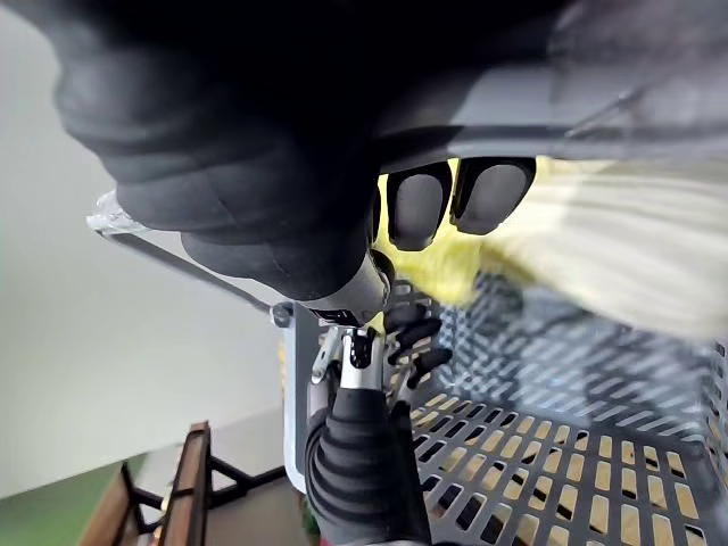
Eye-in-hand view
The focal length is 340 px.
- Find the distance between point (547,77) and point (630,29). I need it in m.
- I'd say 0.015 m.
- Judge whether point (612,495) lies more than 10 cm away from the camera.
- yes
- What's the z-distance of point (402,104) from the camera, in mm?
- It's 68 mm away.
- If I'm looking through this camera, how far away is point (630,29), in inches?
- Close to 2.5 in.
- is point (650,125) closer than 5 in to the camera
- yes
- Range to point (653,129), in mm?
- The depth is 77 mm.
